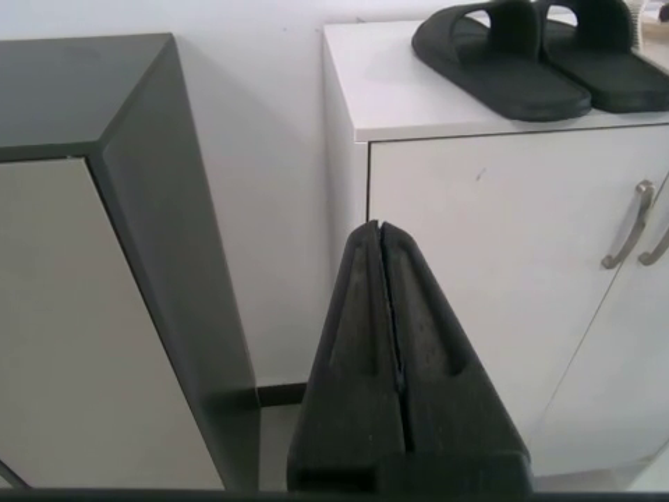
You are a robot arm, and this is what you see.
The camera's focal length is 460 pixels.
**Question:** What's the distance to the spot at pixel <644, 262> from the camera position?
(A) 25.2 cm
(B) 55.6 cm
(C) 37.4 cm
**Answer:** (C) 37.4 cm

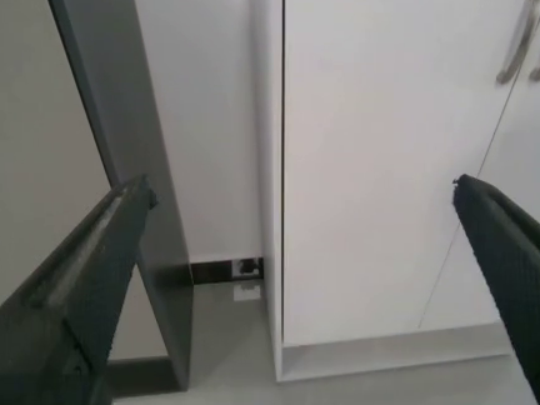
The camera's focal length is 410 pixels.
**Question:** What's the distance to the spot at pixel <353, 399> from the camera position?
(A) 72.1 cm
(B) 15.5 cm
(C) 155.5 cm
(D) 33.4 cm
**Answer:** (A) 72.1 cm

